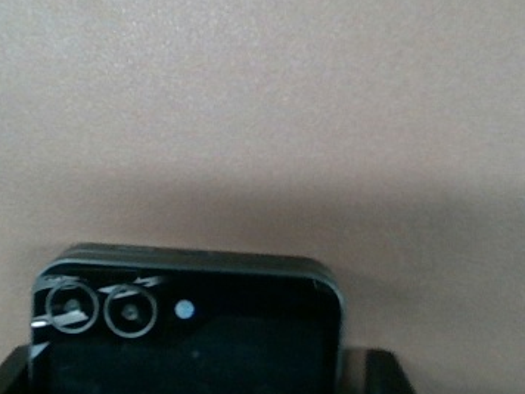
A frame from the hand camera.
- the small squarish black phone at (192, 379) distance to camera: 12.6 cm
